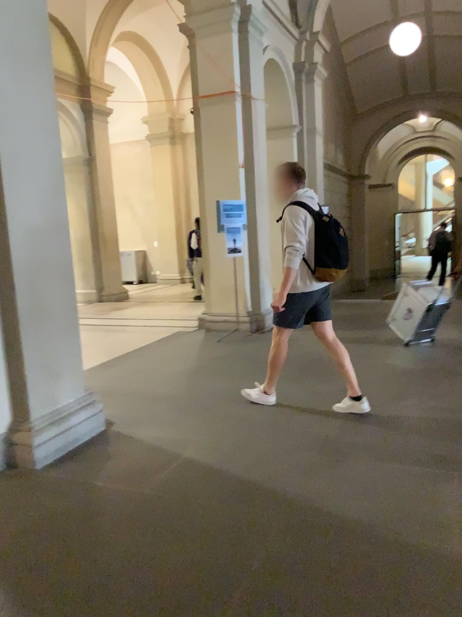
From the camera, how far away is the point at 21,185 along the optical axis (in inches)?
124

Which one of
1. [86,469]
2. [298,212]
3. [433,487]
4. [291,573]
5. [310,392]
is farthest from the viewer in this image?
[310,392]

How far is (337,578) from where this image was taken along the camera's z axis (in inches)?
81.2

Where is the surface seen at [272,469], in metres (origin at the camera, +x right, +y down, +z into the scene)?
(0.24, 0.96, 3.01)

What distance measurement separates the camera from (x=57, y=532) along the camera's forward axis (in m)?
2.49

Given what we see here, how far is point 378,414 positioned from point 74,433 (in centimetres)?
218

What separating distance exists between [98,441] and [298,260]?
6.30ft

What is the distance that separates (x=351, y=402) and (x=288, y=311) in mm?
831

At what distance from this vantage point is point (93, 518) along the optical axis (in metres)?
2.60

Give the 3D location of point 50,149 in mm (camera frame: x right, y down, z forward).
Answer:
(-1183, -1024, 3334)

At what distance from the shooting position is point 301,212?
3705 mm

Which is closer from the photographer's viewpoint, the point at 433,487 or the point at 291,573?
the point at 291,573

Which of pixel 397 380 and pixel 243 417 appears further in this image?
pixel 397 380

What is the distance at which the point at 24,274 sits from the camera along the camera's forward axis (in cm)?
320

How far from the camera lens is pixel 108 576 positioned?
215 centimetres

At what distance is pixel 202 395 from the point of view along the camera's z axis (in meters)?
4.45

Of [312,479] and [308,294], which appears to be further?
[308,294]

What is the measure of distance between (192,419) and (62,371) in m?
1.03

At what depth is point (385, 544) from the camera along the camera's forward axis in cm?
226

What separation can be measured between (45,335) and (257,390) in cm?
174

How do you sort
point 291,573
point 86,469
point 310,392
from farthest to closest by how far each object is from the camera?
point 310,392
point 86,469
point 291,573

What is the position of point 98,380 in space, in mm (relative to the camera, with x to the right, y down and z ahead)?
(-1278, 710, 4902)

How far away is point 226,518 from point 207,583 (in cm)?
48
